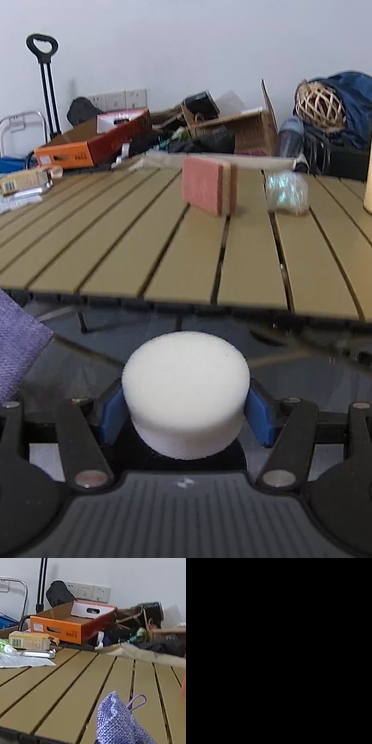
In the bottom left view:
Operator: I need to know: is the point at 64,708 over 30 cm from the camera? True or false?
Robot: true
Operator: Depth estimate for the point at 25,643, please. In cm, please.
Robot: 73.1 cm
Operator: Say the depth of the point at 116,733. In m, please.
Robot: 0.125 m
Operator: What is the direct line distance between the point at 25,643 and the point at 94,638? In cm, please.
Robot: 29.5 cm
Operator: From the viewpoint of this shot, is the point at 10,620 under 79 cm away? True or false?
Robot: false
